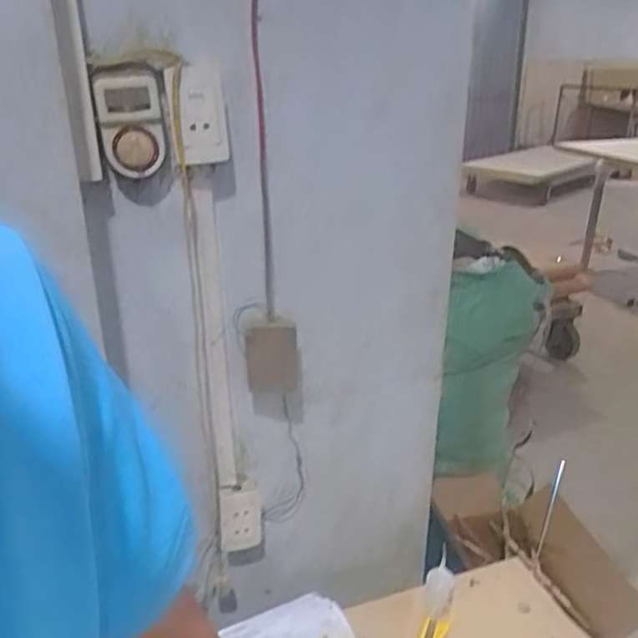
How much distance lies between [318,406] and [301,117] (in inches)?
20.22

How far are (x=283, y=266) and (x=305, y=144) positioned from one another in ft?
0.823

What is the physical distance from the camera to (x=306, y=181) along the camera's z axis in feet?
3.566

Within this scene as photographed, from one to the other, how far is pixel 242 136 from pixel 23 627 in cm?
73.3

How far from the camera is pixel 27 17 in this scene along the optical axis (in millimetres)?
655

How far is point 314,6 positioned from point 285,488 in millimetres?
794

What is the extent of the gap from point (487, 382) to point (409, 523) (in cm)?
53.5

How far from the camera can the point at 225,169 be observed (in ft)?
2.847

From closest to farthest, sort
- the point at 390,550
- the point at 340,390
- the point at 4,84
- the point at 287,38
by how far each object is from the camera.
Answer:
1. the point at 4,84
2. the point at 287,38
3. the point at 340,390
4. the point at 390,550

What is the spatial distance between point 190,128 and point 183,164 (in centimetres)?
5.1

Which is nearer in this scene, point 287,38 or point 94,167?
point 94,167

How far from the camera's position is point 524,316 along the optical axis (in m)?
1.627

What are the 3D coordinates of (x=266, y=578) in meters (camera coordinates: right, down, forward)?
(-0.100, 0.499, 1.196)

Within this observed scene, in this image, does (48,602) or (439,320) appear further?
(439,320)

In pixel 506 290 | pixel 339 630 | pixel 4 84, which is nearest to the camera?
pixel 4 84

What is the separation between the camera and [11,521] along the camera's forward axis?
0.749 feet

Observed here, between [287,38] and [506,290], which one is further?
[506,290]

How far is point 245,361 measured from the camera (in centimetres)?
96.3

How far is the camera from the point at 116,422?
0.999ft

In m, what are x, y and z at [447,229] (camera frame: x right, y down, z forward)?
(0.193, -0.135, 0.934)

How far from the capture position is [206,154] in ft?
2.723

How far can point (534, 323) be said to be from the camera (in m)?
1.642

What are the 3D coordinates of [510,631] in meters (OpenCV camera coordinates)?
(0.328, 0.535, 1.063)
